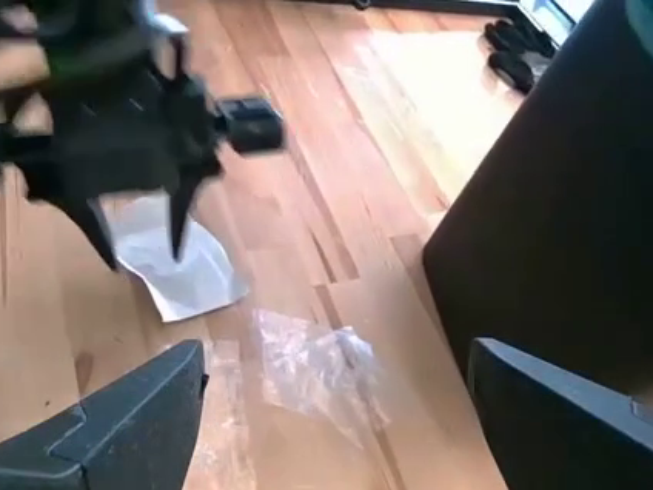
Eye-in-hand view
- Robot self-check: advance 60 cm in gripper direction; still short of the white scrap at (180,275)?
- No
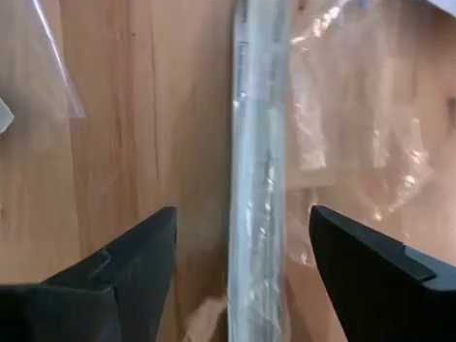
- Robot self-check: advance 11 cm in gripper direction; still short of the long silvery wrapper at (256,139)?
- No
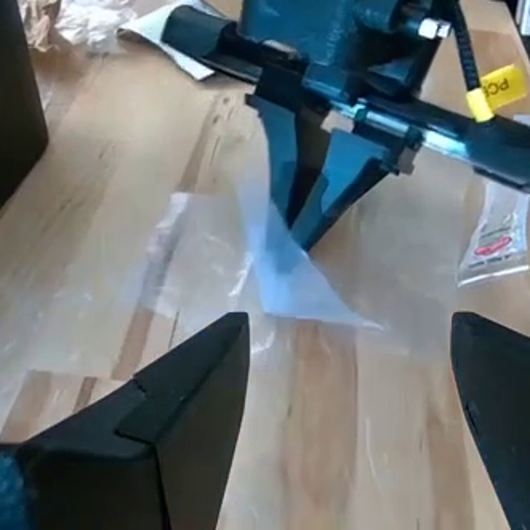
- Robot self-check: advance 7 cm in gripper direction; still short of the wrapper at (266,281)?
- Yes
